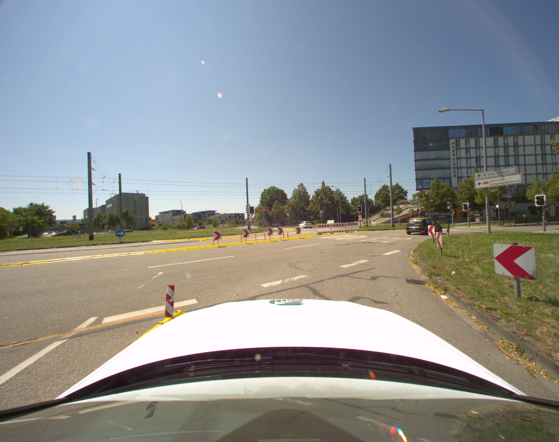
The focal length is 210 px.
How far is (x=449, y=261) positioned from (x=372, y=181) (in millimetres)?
27716

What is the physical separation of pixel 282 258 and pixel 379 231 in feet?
56.2

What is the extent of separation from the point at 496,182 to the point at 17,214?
369 feet

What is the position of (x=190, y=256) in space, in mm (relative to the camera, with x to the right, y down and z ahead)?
(-3849, 1522, 8691)

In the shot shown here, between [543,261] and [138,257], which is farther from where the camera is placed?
[138,257]

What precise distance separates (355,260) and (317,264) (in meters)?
1.54

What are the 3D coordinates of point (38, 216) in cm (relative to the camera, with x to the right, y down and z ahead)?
(-7473, -110, 6380)

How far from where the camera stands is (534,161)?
63.4 metres

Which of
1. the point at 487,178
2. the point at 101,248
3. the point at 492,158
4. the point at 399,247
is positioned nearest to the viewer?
the point at 399,247

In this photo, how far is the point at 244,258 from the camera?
27.2ft

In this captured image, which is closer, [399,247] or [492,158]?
[399,247]

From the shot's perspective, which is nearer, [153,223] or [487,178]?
[487,178]

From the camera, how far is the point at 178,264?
754 cm

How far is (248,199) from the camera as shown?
34.8 meters

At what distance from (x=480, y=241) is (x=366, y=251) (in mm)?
6471

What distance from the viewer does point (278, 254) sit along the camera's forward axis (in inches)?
359

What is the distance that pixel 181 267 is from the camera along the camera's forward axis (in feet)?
23.2

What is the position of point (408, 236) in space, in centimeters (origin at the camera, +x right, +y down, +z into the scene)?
(973, 132, 1624)

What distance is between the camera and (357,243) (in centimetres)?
1254

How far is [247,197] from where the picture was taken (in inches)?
1364

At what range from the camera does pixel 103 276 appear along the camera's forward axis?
6.10m

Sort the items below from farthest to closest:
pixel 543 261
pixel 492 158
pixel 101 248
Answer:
pixel 492 158
pixel 101 248
pixel 543 261

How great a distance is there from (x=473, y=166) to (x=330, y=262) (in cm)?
8116
